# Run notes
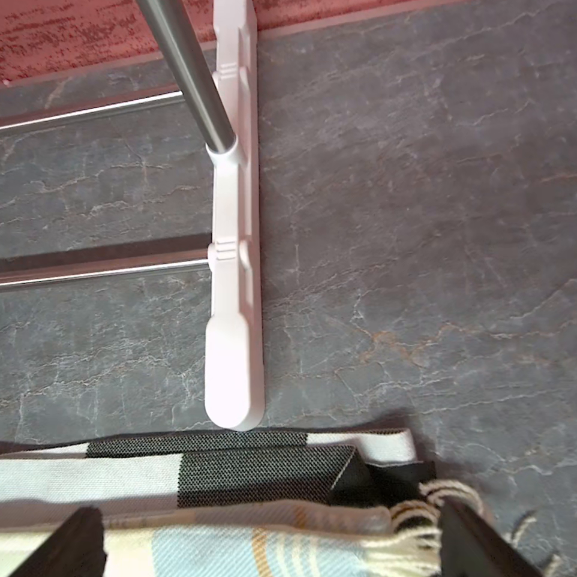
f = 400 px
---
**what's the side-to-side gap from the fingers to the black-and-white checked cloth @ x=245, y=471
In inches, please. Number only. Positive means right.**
-0.6

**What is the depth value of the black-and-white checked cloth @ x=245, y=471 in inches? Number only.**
11.1

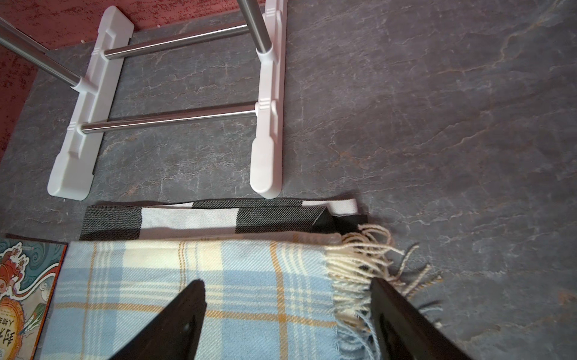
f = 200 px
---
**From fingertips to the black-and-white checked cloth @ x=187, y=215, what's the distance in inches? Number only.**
10.2

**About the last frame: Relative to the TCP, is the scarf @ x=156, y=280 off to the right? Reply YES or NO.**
NO

